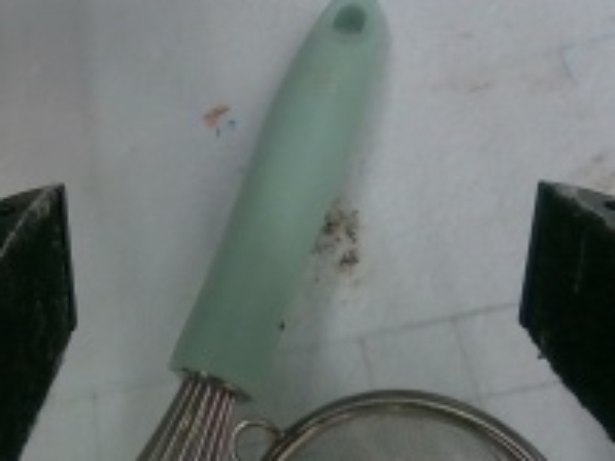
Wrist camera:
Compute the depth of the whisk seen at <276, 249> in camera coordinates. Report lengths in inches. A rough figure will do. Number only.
6
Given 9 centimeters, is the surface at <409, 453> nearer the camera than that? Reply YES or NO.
NO
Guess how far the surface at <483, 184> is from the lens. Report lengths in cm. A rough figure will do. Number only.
19
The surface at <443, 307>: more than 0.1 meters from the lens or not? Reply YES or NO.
YES
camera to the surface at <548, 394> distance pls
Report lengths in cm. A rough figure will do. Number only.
17
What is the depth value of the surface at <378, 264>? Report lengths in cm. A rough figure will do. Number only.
18
